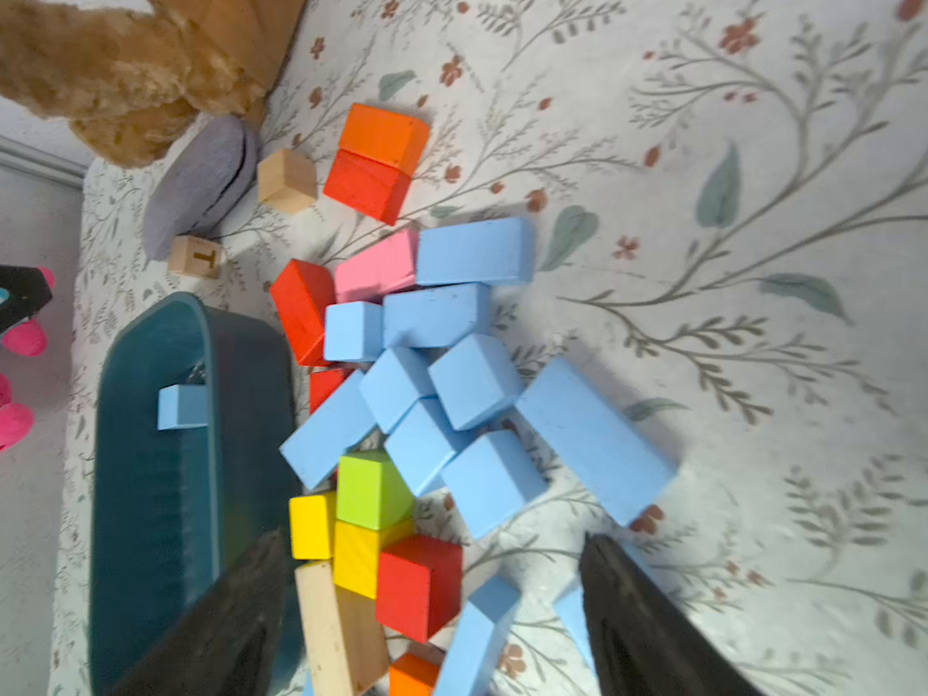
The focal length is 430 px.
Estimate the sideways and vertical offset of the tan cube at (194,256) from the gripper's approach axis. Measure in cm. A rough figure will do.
left by 21 cm; down by 3 cm

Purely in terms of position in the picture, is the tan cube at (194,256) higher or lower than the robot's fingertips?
higher

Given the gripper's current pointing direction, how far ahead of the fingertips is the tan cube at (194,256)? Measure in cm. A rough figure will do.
28 cm

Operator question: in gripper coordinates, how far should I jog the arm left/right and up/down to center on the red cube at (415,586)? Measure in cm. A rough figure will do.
left by 1 cm; down by 10 cm

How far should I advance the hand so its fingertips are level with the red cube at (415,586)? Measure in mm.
60 mm

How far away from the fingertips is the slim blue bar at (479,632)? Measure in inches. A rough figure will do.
4 in

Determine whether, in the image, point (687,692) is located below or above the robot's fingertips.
below

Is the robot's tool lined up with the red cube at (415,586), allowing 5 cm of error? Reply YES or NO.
NO

